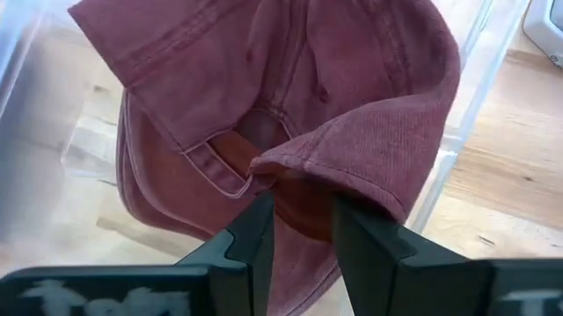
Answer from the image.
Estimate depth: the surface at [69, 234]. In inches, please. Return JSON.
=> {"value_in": 11.1}
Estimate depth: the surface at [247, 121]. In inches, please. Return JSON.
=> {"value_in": 7.5}
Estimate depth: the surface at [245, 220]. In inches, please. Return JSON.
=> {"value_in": 3.1}
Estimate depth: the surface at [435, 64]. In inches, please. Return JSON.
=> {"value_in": 4.5}
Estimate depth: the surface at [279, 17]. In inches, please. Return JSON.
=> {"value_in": 6.5}
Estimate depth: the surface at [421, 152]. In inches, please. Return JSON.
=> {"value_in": 3.7}
